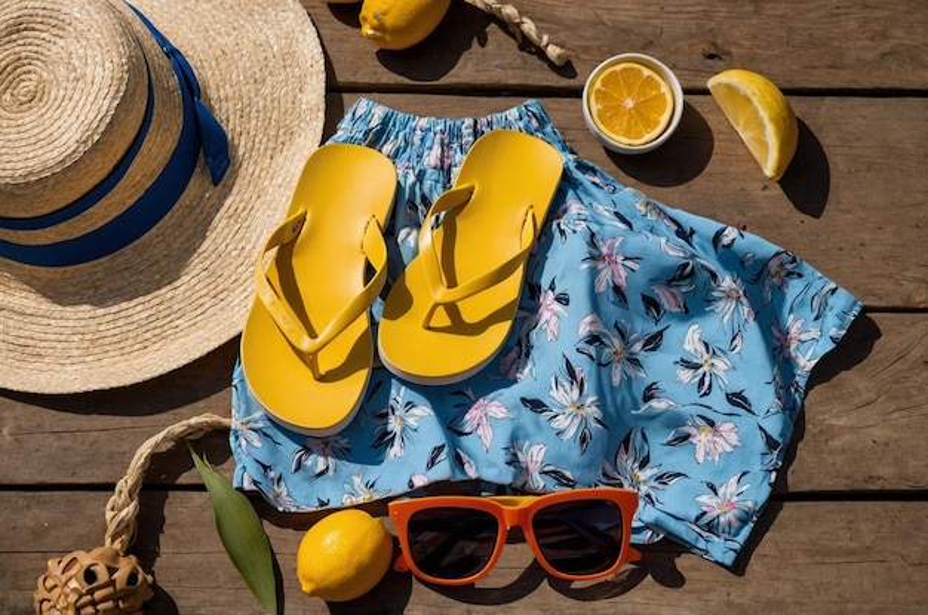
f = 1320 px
the yellow flip flop at x=319, y=292 camera distance: 954 millimetres
real length of the orange sunglasses at x=489, y=520: 160 millimetres
bigger one among the yellow citrus fruit at x=758, y=117 and the yellow flip flop at x=319, y=292: The yellow flip flop
estimated width of the yellow flip flop at x=319, y=292: 85 millimetres
width of the yellow citrus fruit at x=758, y=117 in scene: 43 millimetres
the white ceramic bowl at x=657, y=70 span across: 75 millimetres
the whole lemon at x=343, y=556 distance to camera: 893 millimetres
